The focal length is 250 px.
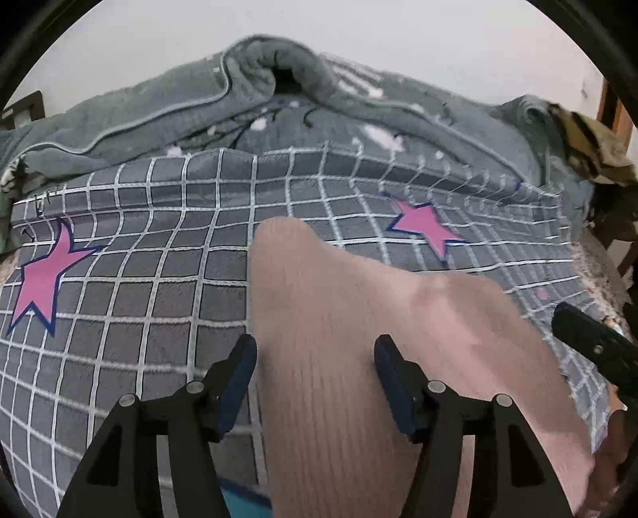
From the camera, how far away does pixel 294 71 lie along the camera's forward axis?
229 mm

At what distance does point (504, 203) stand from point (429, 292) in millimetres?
359

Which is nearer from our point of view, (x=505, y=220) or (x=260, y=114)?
(x=260, y=114)

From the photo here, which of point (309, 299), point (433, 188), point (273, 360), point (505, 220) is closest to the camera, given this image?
point (273, 360)

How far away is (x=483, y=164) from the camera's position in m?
0.30

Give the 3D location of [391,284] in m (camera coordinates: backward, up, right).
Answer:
(-0.168, -0.005, 0.054)

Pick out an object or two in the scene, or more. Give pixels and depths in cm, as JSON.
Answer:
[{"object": "pink star", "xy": [426, 229], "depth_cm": 26.9}, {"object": "grid-patterned blanket", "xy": [139, 319], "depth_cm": 15.2}, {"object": "pink ribbed garment", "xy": [332, 378], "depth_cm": 10.2}]

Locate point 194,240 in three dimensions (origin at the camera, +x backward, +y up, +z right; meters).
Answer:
(-0.218, 0.036, -0.118)

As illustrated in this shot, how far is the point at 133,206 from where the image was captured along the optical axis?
8.57 inches

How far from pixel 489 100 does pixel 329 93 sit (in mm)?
686

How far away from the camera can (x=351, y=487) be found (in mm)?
70

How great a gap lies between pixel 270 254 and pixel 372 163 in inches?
7.56

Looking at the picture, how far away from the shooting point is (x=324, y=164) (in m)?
0.27

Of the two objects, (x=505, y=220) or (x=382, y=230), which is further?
(x=505, y=220)

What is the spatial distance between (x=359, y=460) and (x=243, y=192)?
27.5 cm

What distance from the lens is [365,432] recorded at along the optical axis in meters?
0.09

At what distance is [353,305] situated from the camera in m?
0.14

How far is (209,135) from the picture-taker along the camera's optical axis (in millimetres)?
242
